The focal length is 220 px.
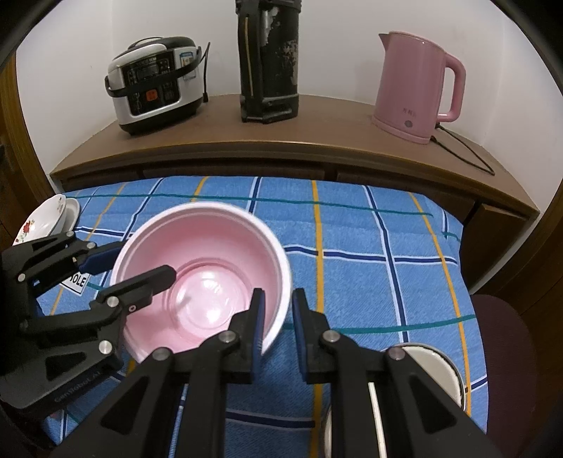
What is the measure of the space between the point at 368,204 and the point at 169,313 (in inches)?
10.41

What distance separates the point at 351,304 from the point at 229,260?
0.375 ft

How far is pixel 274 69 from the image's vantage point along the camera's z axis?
0.275 metres

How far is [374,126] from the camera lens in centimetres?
37.2

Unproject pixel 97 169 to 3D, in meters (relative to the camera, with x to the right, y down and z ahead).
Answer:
(-0.382, -0.152, 0.323)

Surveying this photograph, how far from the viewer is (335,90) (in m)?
0.528

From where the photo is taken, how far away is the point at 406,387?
0.156ft

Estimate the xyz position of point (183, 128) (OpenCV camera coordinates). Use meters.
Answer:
(-0.179, -0.219, 0.351)

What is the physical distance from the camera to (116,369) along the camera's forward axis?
0.217 feet

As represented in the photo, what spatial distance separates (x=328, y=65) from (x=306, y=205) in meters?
0.534

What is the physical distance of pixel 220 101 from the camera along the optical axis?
49.0 cm

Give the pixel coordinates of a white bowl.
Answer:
(433, 366)

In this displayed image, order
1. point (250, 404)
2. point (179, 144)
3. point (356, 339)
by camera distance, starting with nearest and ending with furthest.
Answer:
point (250, 404), point (356, 339), point (179, 144)

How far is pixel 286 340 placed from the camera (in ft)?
0.520

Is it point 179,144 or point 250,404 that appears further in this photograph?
point 179,144

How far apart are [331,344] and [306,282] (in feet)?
0.395

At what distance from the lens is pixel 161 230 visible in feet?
0.467

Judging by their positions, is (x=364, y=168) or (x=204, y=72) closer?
(x=364, y=168)
